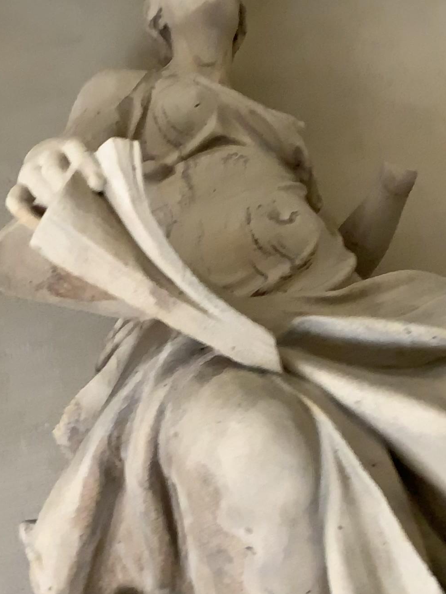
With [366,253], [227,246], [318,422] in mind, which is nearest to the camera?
[318,422]

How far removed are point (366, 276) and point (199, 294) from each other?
0.92 m

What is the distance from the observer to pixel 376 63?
3.29 metres

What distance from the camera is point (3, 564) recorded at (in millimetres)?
1970

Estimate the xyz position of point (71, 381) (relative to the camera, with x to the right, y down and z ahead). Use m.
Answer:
(-0.50, 0.28, 2.35)

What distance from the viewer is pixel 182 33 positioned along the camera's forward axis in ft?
8.25

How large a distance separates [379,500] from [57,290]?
29.1 inches

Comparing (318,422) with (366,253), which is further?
(366,253)

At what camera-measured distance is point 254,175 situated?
2.09m

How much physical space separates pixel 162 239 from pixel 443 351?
1.90ft

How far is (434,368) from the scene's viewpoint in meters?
1.43

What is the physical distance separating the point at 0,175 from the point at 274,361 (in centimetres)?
169

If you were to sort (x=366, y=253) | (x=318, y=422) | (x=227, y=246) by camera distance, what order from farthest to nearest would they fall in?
(x=366, y=253) > (x=227, y=246) > (x=318, y=422)

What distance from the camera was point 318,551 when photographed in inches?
46.2

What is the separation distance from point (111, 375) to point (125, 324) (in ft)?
0.41

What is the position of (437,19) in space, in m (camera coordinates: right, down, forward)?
(0.95, -1.24, 3.31)

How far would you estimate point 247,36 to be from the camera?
342cm

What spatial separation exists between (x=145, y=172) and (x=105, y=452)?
1054 millimetres

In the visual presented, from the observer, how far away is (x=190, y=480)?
45.4 inches

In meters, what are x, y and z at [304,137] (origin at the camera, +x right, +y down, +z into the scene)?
(0.35, -0.68, 3.15)

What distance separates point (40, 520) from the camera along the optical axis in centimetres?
135

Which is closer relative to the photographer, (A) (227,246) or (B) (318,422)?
(B) (318,422)
